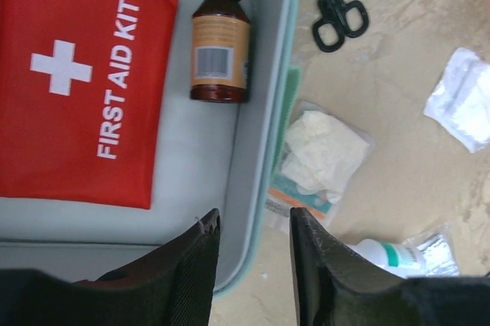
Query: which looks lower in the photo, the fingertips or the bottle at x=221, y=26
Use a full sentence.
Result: The fingertips are lower in the photo.
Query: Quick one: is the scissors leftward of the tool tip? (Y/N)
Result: N
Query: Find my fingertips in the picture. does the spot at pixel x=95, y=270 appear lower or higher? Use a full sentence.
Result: The spot at pixel x=95, y=270 is lower in the picture.
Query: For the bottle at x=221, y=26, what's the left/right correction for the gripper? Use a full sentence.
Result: The TCP must translate sideways to align with the bottle at x=221, y=26, by 0.032 meters left.
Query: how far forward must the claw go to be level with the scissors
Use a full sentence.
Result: For the fingertips to be even with the scissors, the arm must advance 0.227 meters.
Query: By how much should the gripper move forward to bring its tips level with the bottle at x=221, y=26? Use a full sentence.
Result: Moving straight along its axis, the tool tip reaches the level of the bottle at x=221, y=26 after 0.140 meters.
